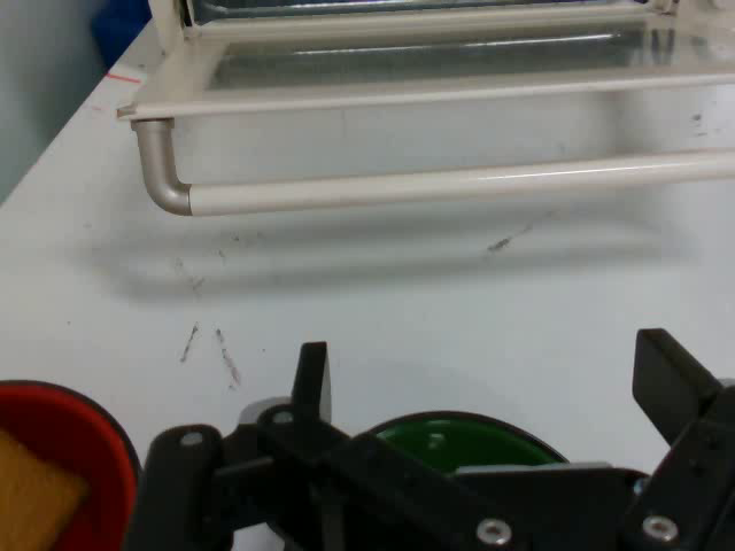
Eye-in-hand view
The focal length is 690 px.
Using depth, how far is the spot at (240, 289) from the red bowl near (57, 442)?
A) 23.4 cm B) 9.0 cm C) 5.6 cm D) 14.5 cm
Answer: D)
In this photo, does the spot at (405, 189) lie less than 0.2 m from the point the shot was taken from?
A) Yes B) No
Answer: B)
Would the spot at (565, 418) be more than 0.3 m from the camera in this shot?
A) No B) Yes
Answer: B)
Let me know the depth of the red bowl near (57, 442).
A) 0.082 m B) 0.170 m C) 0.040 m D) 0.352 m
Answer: D)
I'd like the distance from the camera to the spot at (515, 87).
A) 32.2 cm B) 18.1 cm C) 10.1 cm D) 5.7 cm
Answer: A)
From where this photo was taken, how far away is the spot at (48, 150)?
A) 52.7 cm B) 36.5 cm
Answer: A)
